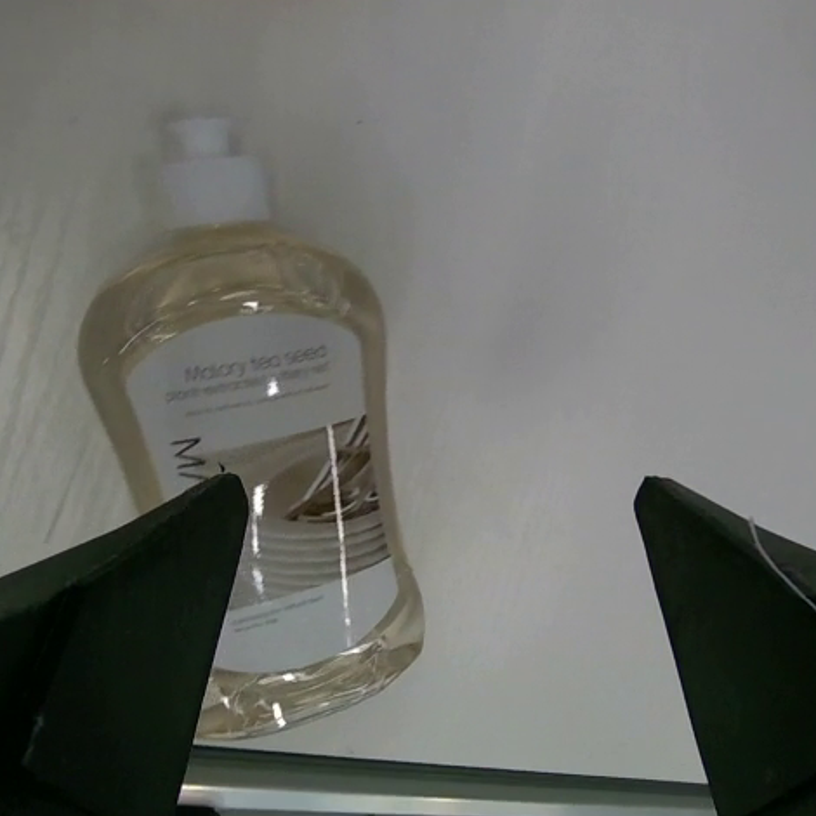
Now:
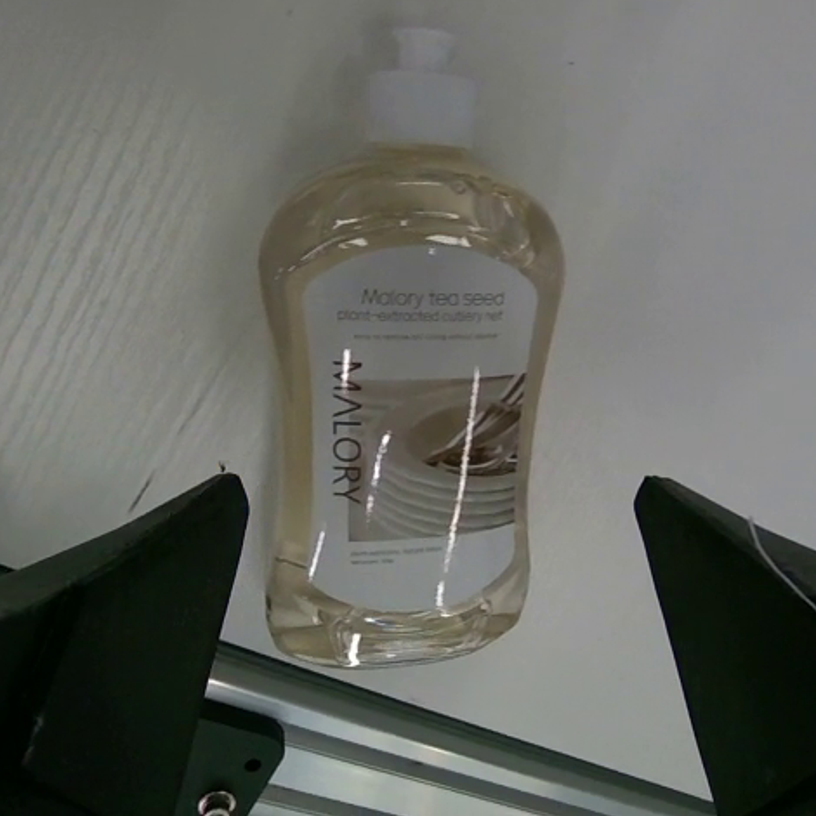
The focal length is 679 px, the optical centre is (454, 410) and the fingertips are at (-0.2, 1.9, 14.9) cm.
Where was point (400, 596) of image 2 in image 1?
[292, 653]
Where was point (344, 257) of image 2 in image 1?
[160, 342]
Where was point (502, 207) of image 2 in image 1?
[305, 267]
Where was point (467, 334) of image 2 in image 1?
[297, 390]
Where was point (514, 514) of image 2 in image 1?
[388, 549]
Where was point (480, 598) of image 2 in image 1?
[374, 636]
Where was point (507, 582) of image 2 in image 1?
[399, 614]
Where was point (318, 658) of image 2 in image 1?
[228, 734]
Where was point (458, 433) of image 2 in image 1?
[311, 484]
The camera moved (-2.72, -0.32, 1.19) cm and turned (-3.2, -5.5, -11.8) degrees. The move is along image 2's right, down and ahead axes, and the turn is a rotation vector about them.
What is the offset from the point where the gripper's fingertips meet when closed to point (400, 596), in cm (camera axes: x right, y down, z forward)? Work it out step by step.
Same point in image 1: (292, 653)
Lens distortion: small
Without the rotation = (292, 653) rotated by (3.2, 5.5, 11.8) degrees = (321, 577)
Parallax in x = 321 − 400 = -79 px
Pixels from centre = 321 − 454 = -133 px
Depth = (focal length × move right − pixels from centre × move ahead) ÷ parallax = (679 × (-2.72) − (-133) × 1.19) ÷ (-79) = (-1846.88 − (-158.27)) ÷ (-79) = -1688.61 ÷ (-79) = 21.4 cm
Right of the camera = (x − centre x) × depth ÷ focal length = (400 − 454) × 21.4 ÷ 679 = -1.7 cm
Down from the camera = (y − centre y) × depth ÷ focal length = (596 − 410) × 21.4 ÷ 679 = 5.9 cm
From the fingertips = (right, down, depth) − fingertips = (-1.7, 5.9, 21.4) − (-0.2, 1.9, 14.9) = (-1.5, 4.0, 6.5) cm
Would closing now pinch that exact spot? no
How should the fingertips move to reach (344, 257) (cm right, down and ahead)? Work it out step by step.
Same point in image 1: (160, 342)
Lens distortion: small
Without the rotation = (160, 342) rotated by (3.2, 5.5, 11.8) degrees = (255, 256)
Parallax in x = 255 − 344 = -89 px
Pixels from centre = 255 − 454 = -199 px
Depth = (focal length × move right − pixels from centre × move ahead) ÷ parallax = (679 × (-2.72) − (-199) × 1.19) ÷ (-89) = (-1846.88 − (-236.81)) ÷ (-89) = -1610.07 ÷ (-89) = 18.1 cm
Right of the camera = (x − centre x) × depth ÷ focal length = (344 − 454) × 18.1 ÷ 679 = -2.9 cm
Down from the camera = (y − centre y) × depth ÷ focal length = (257 − 410) × 18.1 ÷ 679 = -4.1 cm
From the fingertips = (right, down, depth) − fingertips = (-2.9, -4.1, 18.1) − (-0.2, 1.9, 14.9) = (-2.7, -6.0, 3.2) cm
Would closing now pinch that exact spot? no
